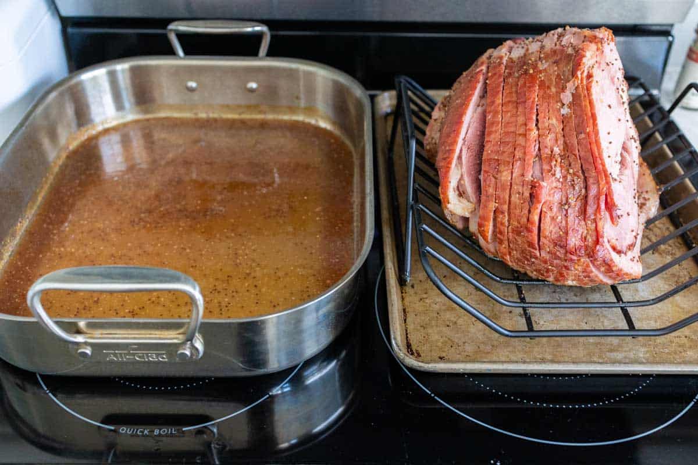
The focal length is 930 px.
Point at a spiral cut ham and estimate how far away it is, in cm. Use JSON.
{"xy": [545, 159], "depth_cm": 71.4}
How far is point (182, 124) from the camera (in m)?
0.974
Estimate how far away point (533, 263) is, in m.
0.726
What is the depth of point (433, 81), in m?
0.992
